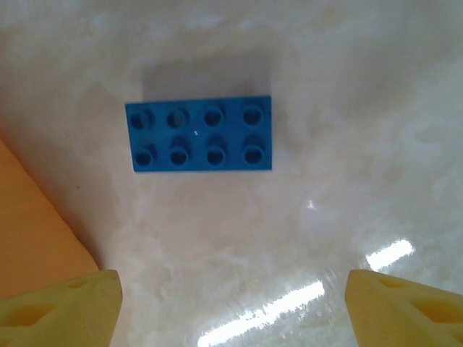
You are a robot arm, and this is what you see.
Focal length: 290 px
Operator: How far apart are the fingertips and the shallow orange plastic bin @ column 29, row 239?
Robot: My estimate: 10cm.
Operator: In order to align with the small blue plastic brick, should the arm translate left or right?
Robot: Going by the photo, left.
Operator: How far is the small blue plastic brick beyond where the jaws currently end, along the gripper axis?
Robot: Around 5cm to go.
